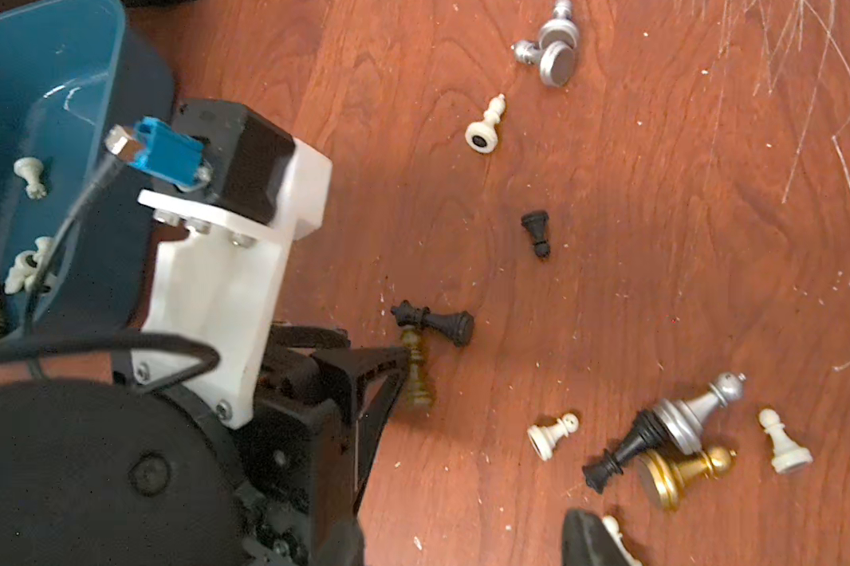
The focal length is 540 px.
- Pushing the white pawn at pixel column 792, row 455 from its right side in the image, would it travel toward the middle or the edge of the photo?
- The middle.
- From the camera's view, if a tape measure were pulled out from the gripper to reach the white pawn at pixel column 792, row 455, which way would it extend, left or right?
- Right.
